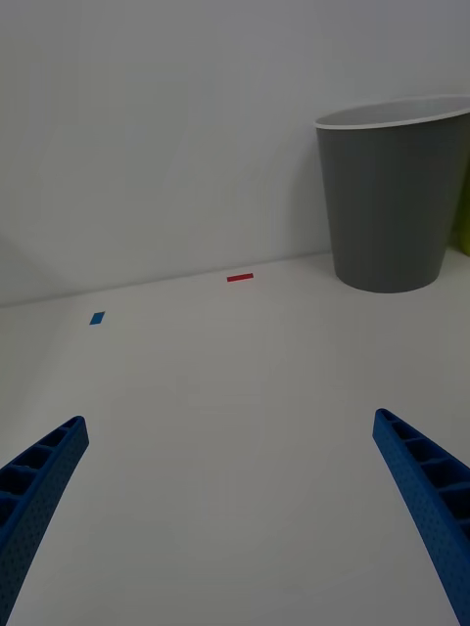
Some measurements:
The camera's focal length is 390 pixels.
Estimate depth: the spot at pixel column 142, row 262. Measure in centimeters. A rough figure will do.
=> Approximately 70cm
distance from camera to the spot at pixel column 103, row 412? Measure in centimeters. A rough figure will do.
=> Approximately 44cm
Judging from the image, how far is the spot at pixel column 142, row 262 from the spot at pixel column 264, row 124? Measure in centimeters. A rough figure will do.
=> Approximately 31cm
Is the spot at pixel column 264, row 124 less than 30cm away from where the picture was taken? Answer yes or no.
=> No
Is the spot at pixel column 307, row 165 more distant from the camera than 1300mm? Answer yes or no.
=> No
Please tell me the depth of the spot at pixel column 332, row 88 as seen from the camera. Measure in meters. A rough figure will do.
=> Approximately 0.56m
